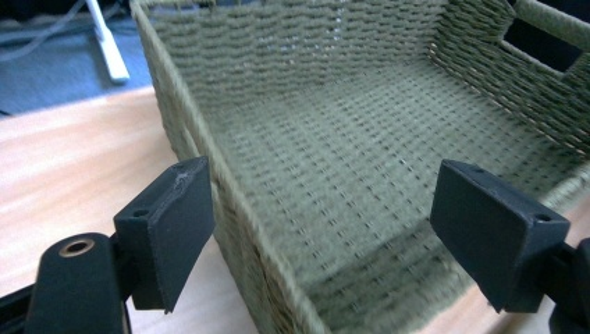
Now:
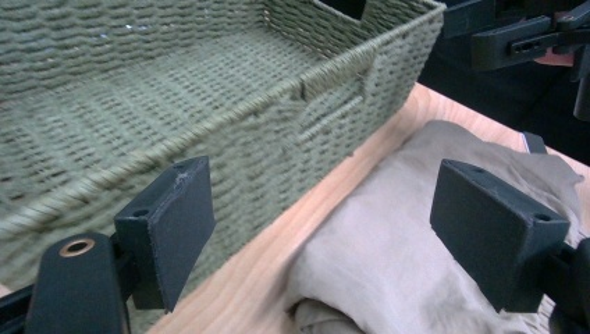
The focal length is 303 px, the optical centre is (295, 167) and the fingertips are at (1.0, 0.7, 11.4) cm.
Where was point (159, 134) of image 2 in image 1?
[332, 169]
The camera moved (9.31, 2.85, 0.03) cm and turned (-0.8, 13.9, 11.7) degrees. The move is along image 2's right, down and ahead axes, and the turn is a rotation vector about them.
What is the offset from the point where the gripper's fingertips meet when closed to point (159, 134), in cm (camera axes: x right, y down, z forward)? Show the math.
Match in image 1: (332, 169)
Lens distortion: small
With the camera's turn undone = (332, 169) rotated by (0.8, -13.9, -11.7) degrees = (258, 165)
Disparity in x = 258 - 159 = 99 px
Pixels from centre = 258 - 295 = -37 px
Depth = (focal length * move right - pixels from centre * move ahead) / disparity = (303 * 9.31 - (-37) * 0.03) / 99 = (2820.93 - (-1.11)) / 99 = 2822.04 / 99 = 28.5 cm
Right of the camera = (x - centre x) * depth / focal length = (159 - 295) * 28.5 / 303 = -12.8 cm
Down from the camera = (y - centre y) * depth / focal length = (134 - 167) * 28.5 / 303 = -3.1 cm
Offset = (right, down, depth) - fingertips = (-12.8, -3.1, 28.5) - (1.0, 0.7, 11.4) = (-13.8, -3.8, 17.1) cm
Between the fingers? no
